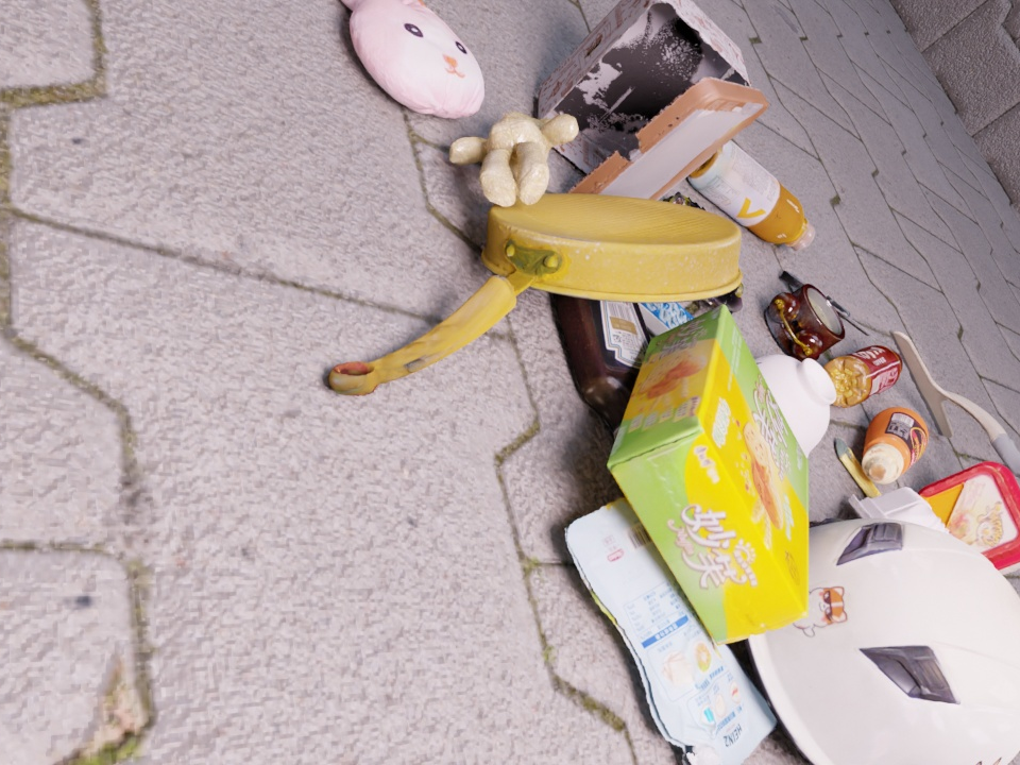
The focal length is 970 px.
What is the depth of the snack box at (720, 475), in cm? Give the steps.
Edge pixels: (651, 339), (800, 619)
Actual size ~ 22.7 cm
Size in the image = sqrt((800 - 651)**2 + (619 - 339)**2) = 317 px
Depth = focal length * actual size / size in the image = 970 * 22.7 / 317 = 69.5 cm
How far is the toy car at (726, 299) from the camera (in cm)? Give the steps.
Edge pixels: (679, 191), (702, 310)
Actual size ~ 12.4 cm
Size in the image = sqrt((702 - 679)**2 + (310 - 191)**2) = 121 px
Depth = focal length * actual size / size in the image = 970 * 12.4 / 121 = 99.4 cm
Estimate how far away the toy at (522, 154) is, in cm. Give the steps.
Edge pixels: (454, 141), (573, 140)
Actual size ~ 9.4 cm
Size in the image = sqrt((573 - 454)**2 + (141 - 140)**2) = 119 px
Depth = focal length * actual size / size in the image = 970 * 9.4 / 119 = 76.6 cm
